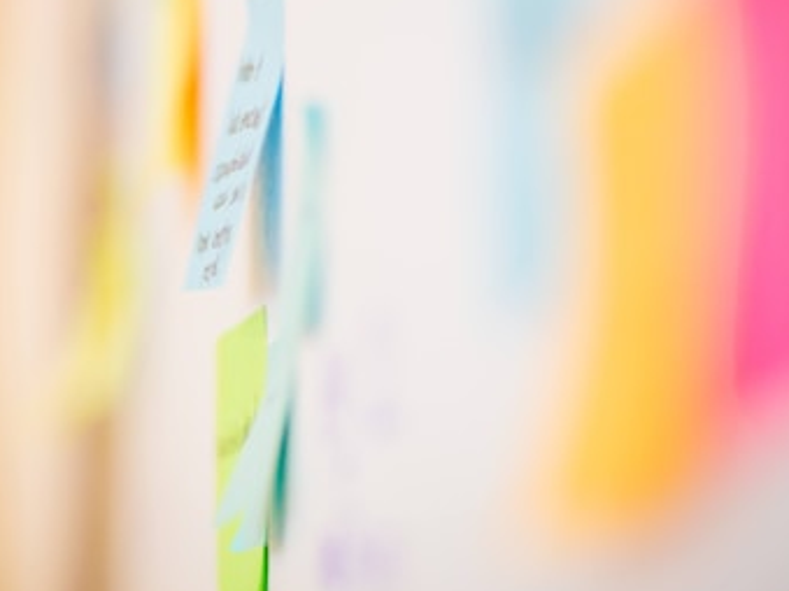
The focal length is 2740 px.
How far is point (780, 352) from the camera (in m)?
0.403
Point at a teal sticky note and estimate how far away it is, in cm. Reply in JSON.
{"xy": [240, 138], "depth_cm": 63.2}
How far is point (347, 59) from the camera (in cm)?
56.1
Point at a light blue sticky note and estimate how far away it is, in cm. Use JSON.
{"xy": [529, 80], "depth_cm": 47.1}
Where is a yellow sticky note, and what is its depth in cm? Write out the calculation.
Location: (650, 289)
Edge pixels: (627, 527), (673, 15)
Size in pixels = √((673 - 627)² + (527 - 15)²) = 514 px
Real size ≈ 8.0 cm
Depth = focal length · real size / size in pixels = 2740 · 8.0 / 514 = 42.6 cm
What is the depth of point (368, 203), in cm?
54.6
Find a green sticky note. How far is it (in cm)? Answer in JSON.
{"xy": [229, 443], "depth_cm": 65.4}
